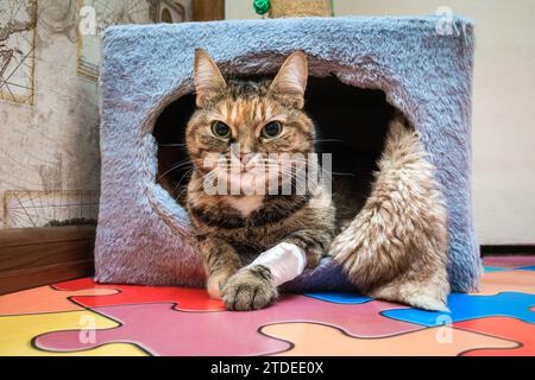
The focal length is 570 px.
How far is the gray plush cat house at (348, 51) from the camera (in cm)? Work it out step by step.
Edge pixels: (99, 152), (470, 152)
Physical span ≈ 34.2 cm
Span in pixels = 470 - 99 = 371 px
Depth = focal length × physical span / span in pixels = 570 × 34.2 / 371 = 52.5 cm
